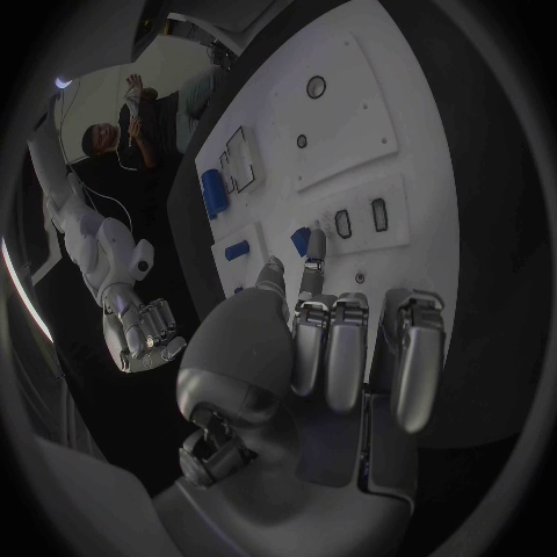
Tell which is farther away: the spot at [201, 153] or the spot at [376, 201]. The spot at [201, 153].
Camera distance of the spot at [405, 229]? 10.7 cm.
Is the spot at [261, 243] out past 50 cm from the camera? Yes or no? No.
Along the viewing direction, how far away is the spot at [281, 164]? 17.0 cm.
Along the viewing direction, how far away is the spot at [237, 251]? 21.3 cm.
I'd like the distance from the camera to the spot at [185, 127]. 68.3 cm.
